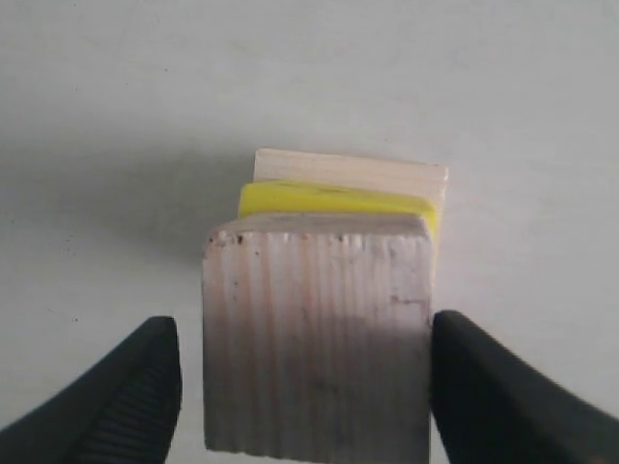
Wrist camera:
Question: What's the z-distance of the surface at (594, 59) from the camera?
Answer: 26.5 centimetres

Question: Estimate, in the real 3D scene, the distance from the surface at (77, 436) to the surface at (49, 201).
Answer: 30.5 centimetres

Question: i need the depth for the surface at (106, 443)
Answer: 8.0 centimetres

Question: Does the surface at (573, 250) lie beyond 20 centimetres of the camera?
Answer: yes

Question: Camera distance of the surface at (77, 436)?
Answer: 7.3 centimetres

Question: Determine whether the surface at (526, 386) is located at a distance greater than 3 centimetres from the camera.
Answer: yes

Question: Of the two, the surface at (49, 201) and the surface at (367, 141), which one is farther back?
Answer: the surface at (49, 201)

